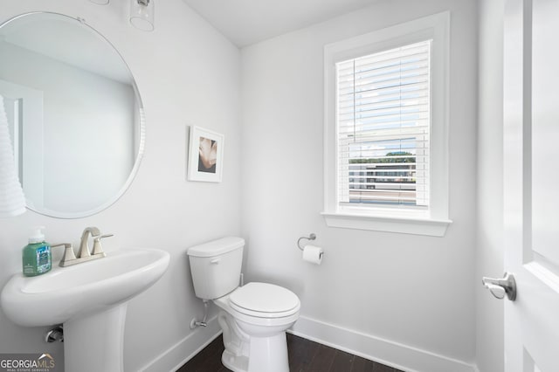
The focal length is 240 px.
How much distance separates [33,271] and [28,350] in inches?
14.9

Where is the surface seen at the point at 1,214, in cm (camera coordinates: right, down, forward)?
(-93, 9, 79)

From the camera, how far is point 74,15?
1109 millimetres

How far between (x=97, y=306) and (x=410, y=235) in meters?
1.67

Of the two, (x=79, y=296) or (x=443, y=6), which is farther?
(x=443, y=6)

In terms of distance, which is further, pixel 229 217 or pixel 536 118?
pixel 229 217

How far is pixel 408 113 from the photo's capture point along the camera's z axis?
1.57m

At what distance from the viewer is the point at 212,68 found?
74.3 inches

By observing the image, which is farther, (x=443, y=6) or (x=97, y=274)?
(x=443, y=6)

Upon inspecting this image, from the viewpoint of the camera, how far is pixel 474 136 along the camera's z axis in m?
1.38

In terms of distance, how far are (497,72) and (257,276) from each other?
80.2 inches

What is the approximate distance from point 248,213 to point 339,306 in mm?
1054

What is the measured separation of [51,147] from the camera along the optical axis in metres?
1.05

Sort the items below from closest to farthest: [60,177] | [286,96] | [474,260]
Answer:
[60,177], [474,260], [286,96]

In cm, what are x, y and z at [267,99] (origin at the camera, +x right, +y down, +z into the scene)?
(-10, -75, 206)

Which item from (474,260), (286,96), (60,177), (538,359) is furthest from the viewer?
(286,96)

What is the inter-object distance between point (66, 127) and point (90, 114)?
13 centimetres

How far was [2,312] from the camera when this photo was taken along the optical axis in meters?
0.91

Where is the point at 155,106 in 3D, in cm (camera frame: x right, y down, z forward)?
(-76, -49, 146)

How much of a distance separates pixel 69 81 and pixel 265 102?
1312mm

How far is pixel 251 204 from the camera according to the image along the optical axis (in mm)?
2148

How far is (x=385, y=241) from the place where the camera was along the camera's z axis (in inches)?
63.7

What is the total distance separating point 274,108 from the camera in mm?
2027
